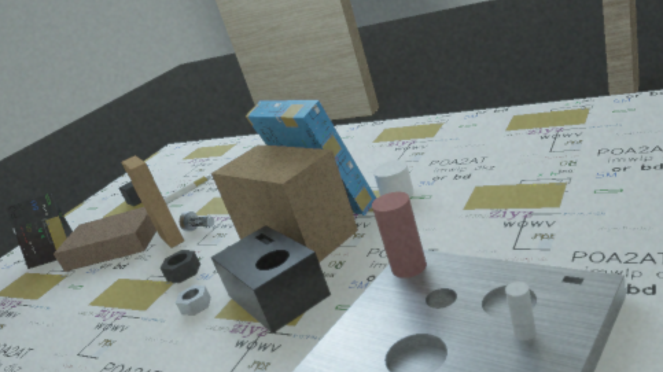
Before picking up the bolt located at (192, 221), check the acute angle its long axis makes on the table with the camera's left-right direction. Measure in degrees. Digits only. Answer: 30
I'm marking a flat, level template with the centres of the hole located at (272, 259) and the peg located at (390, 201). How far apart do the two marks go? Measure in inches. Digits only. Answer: 4.1
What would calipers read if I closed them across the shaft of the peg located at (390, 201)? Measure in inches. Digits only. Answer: 1.1
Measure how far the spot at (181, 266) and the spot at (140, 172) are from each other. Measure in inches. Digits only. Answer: 4.6
